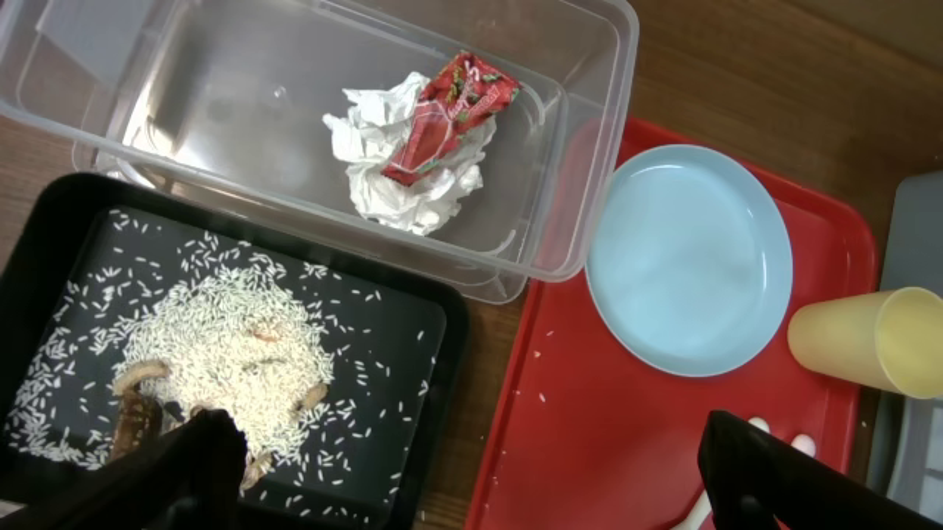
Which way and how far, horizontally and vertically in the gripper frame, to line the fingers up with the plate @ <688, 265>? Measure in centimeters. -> 18.0 cm right, then 10.1 cm down
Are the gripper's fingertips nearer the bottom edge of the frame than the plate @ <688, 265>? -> Yes
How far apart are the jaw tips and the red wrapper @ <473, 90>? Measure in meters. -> About 0.307 m
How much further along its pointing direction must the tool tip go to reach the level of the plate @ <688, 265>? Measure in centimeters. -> About 28.4 cm
